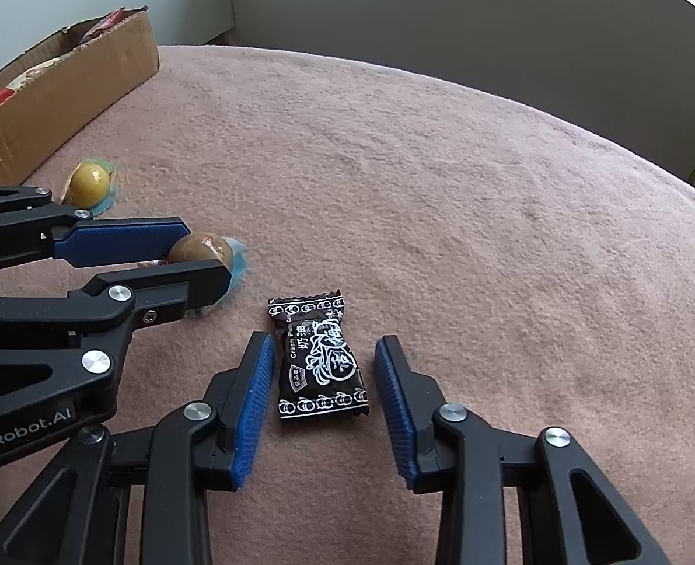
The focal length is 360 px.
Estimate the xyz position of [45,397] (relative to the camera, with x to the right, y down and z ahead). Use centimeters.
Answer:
(-6.0, 2.5, 5.1)

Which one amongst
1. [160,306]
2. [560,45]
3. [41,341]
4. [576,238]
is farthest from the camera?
[560,45]

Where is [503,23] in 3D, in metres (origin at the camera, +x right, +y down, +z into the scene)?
(0.285, -0.440, 0.464)

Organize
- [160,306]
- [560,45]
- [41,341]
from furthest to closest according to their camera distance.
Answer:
[560,45] > [160,306] > [41,341]

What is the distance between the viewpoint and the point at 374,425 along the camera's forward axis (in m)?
0.111

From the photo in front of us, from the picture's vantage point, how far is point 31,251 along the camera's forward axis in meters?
0.094

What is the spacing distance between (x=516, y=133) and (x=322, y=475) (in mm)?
224

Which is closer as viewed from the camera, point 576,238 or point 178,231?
point 178,231

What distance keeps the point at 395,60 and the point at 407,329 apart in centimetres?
65.3

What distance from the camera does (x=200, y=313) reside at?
129 mm

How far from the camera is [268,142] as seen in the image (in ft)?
0.619

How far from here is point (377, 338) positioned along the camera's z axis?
0.429ft

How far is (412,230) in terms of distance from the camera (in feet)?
0.518

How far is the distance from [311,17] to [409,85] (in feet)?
1.733

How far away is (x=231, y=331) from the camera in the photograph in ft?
0.420

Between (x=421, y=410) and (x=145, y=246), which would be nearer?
(x=421, y=410)

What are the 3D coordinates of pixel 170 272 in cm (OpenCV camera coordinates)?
(-5.6, -0.2, 10.5)

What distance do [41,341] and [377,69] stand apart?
272mm

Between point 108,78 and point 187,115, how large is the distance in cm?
8.8

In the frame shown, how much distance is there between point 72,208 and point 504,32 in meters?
0.674

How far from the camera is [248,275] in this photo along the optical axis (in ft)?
0.466

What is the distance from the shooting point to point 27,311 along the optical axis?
0.204 feet
